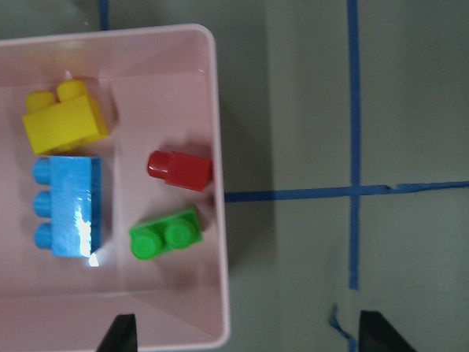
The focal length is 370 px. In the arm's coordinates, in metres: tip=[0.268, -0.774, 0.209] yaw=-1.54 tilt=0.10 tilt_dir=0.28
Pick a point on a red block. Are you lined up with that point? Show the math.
Red block: pixel (181, 169)
Spot straight below the gripper: (236, 242)
Gap right in the image ≈ -0.050 m
Gap up in the image ≈ 0.075 m
Image right, in the arm's axes = (cos(yaw), sin(yaw)) = (cos(-1.54), sin(-1.54)) = (0.031, -1.000)
Image up, in the arm's axes = (-sin(yaw), cos(yaw)) = (1.000, 0.031)
Move = gap right × image right + gap up × image up = -0.050 × (0.031, -1.000) + 0.075 × (1.000, 0.031) = (0.073, 0.052) m
Target = tip + move = (0.268, -0.774) + (0.073, 0.052) = (0.341, -0.722) m
Distance to move = √(0.073² + 0.052²) = 0.090 m
Lined up (within 0.02 m)? 0.090 ≥ 0.02, so no
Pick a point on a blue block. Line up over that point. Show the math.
Blue block: pixel (72, 200)
Spot straight below the gripper: (236, 242)
Gap right in the image ≈ -0.152 m
Gap up in the image ≈ 0.049 m
Image right, in the arm's axes = (cos(yaw), sin(yaw)) = (cos(-1.54), sin(-1.54)) = (0.031, -1.000)
Image up, in the arm's axes = (-sin(yaw), cos(yaw)) = (1.000, 0.031)
Move = gap right × image right + gap up × image up = -0.152 × (0.031, -1.000) + 0.049 × (1.000, 0.031) = (0.044, 0.154) m
Target = tip + move = (0.268, -0.774) + (0.044, 0.154) = (0.312, -0.620) m
Distance to move = √(0.044² + 0.154²) = 0.160 m
Already lined up (within 0.02 m)? 0.160 ≥ 0.02, so no
